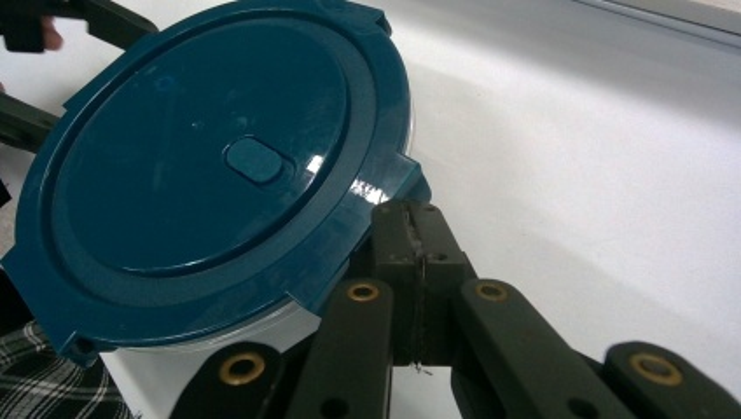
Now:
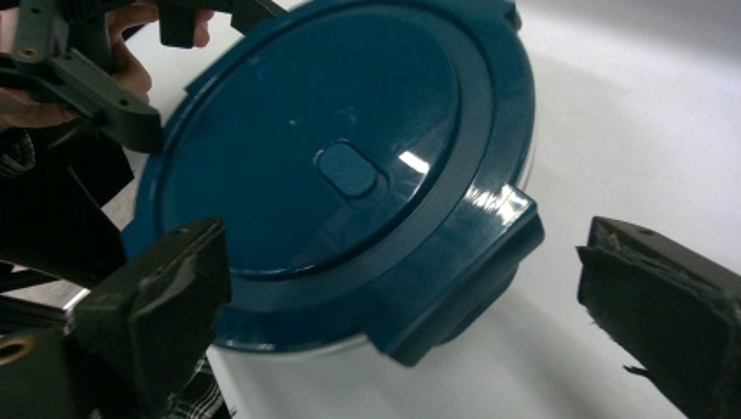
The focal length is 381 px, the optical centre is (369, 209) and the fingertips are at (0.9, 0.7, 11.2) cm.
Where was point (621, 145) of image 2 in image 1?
[484, 136]
